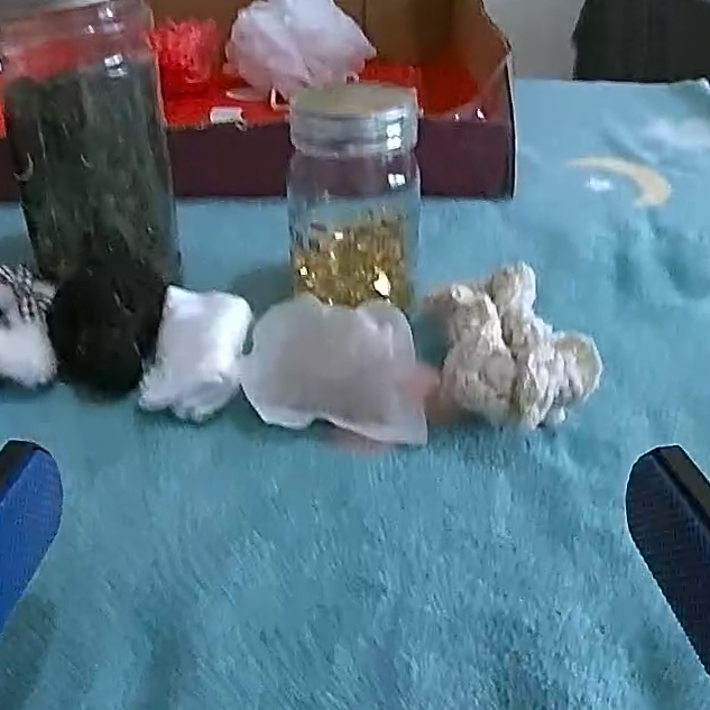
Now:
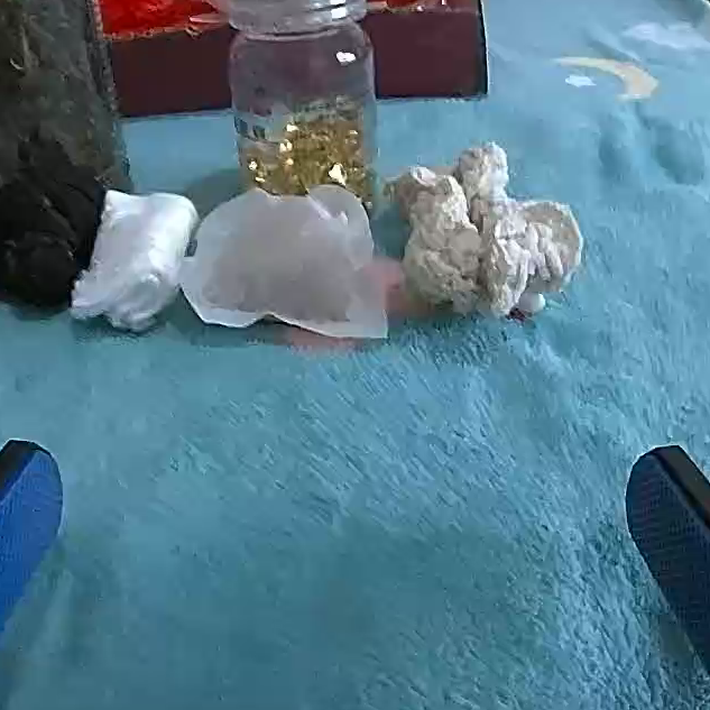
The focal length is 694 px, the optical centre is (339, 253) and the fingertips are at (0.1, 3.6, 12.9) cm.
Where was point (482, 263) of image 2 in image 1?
[515, 386]
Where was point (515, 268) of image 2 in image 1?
[544, 393]
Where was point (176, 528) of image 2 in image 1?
[244, 604]
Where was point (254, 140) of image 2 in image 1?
[307, 250]
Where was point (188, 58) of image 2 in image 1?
[239, 153]
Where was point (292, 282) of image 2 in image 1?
[342, 387]
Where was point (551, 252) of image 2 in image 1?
[574, 377]
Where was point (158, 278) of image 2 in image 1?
[222, 379]
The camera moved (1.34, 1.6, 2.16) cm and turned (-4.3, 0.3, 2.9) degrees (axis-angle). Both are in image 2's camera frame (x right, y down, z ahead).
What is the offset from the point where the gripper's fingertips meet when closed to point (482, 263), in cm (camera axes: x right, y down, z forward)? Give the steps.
Same point in image 1: (515, 386)
Lens distortion: small
Without the rotation = (515, 386) rotated by (4.3, -0.3, -2.9) degrees = (514, 324)
Shift in y = 324 - 263 = 61 px
Pixels from centre = 324 - 253 = 71 px
Depth = (focal length * move down - pixels from centre * move ahead) / shift = (694 * 1.6 - 71 * 2.16) / 61 = (1110.4 - 153.36) / 61 = 957.04 / 61 = 15.7 cm
Right of the camera = (x - centre x) * depth / focal length = (482 - 339) * 15.7 / 694 = 3.2 cm
Down from the camera = (y - centre y) * depth / focal length = (263 - 253) * 15.7 / 694 = 0.2 cm
From the fingertips = (right, down, depth) - fingertips = (3.2, 0.2, 15.7) - (0.1, 3.6, 12.9) = (3.1, -3.4, 2.8) cm
Between the fingers? no
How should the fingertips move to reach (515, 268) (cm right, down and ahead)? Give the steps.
Same point in image 1: (544, 393)
Lens distortion: too large to triangulate
Depth by eye ≈ 14.5 cm
Right of the camera = (x - centre x) * depth / focal length = (515 - 339) * 14.5 / 694 = 3.7 cm
Down from the camera = (y - centre y) * depth / focal length = (268 - 253) * 14.5 / 694 = 0.3 cm
From the fingertips = (right, down, depth) - fingertips = (3.7, 0.3, 14.5) - (0.1, 3.6, 12.9) = (3.6, -3.3, 1.6) cm
Between the fingers? no
